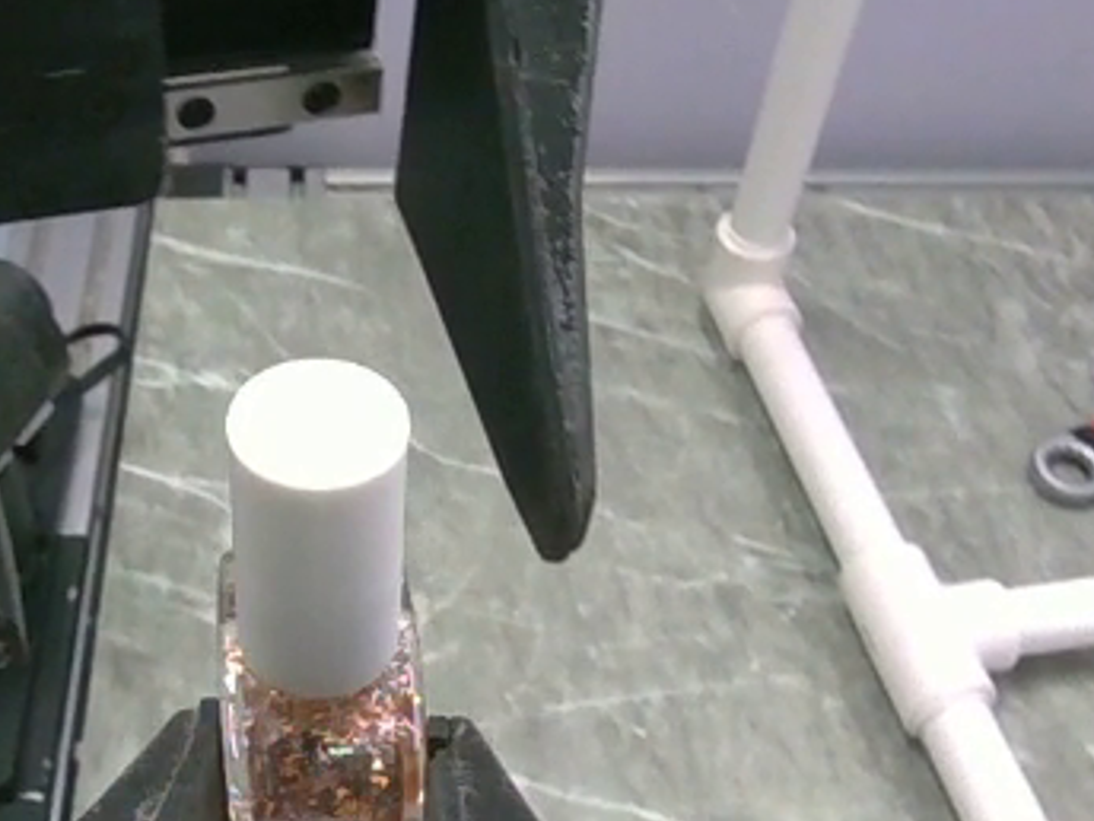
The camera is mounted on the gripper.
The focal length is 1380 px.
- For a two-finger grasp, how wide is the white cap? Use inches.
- 0.6 in
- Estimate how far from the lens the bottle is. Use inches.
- 4.9 in
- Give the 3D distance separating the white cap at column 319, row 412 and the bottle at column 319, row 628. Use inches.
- 0.8 in
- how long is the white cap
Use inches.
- 1.2 in
